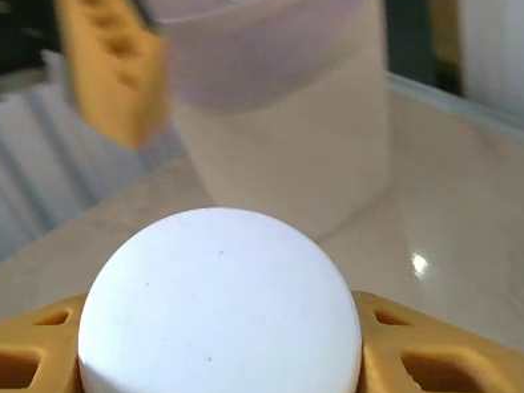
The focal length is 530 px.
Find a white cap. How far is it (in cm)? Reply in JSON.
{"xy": [221, 340], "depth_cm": 6.8}
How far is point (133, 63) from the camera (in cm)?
16.8
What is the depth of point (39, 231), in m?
0.824
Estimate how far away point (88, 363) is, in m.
0.068
